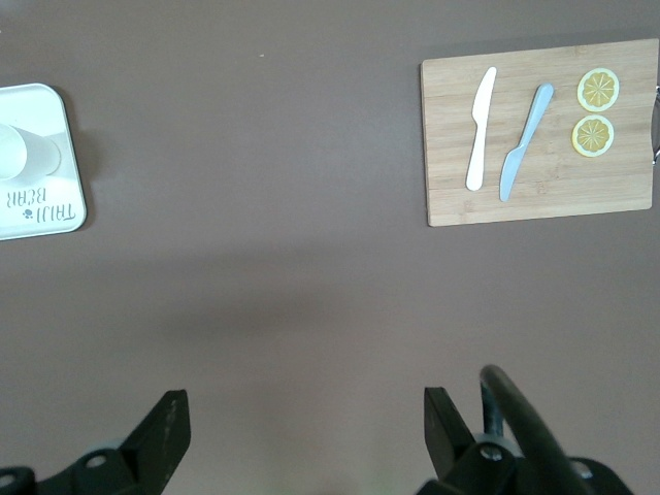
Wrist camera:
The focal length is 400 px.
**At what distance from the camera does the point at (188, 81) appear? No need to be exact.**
Approx. 58 centimetres.

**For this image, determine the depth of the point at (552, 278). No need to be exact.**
Approx. 61 centimetres.

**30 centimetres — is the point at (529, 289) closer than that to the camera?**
No.

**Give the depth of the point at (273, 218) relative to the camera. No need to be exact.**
Approx. 61 centimetres.

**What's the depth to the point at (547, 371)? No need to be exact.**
Approx. 64 centimetres.

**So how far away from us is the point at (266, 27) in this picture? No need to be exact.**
Approx. 57 centimetres.

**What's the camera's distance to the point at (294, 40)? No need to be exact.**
Approx. 57 centimetres.

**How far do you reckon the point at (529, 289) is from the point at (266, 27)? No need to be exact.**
Approx. 56 centimetres.

